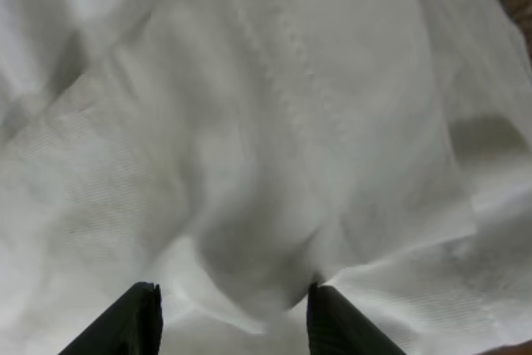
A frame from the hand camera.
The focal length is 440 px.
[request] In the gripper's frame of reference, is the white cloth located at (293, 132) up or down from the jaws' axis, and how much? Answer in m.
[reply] You'd move 0.033m up.
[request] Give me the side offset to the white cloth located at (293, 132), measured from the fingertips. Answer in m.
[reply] 0.013m right.
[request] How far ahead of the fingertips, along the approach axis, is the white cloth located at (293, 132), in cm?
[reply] Looks like 1.8cm.
